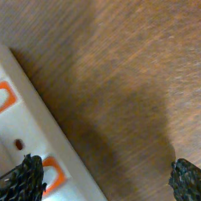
Prompt: Determine whether the spot at pixel (74, 158) is positioned at a distance of less than 9 centimeters from the camera. Answer yes or no.
Response: no

Prompt: Tell me which of the spot at pixel (199, 152) and the spot at pixel (59, 49) is more distant from the lens.
Response: the spot at pixel (59, 49)

Prompt: I need to know if the spot at pixel (131, 23) is closer than 27 centimeters to the camera. Answer yes or no.
Response: yes

Prompt: depth from camera for the spot at pixel (156, 23)
Response: roughly 10.5 centimeters

Prompt: How far is the spot at pixel (149, 154) from where the picture was taken?
Response: roughly 10.8 centimeters

